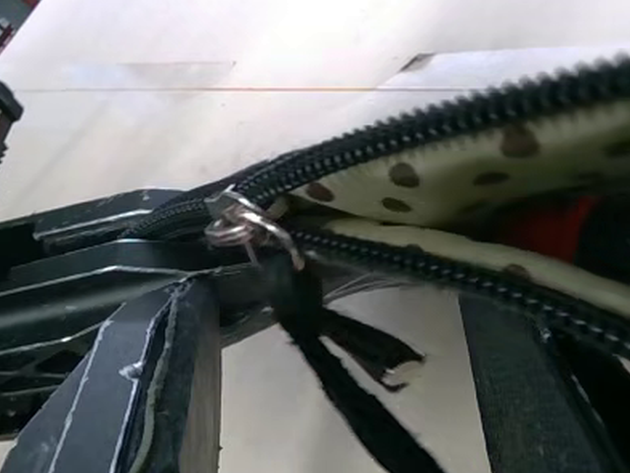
Seen from the camera, the zipper slider at [241, 226] lies at a depth of 84 mm.
Seen from the camera, the red marker at [552, 230] lies at a depth of 71 mm.
Seen from the camera, point [313, 343] lies at a depth of 93 mm.
Seen from the camera, point [74, 181] lies at a depth of 334 mm.
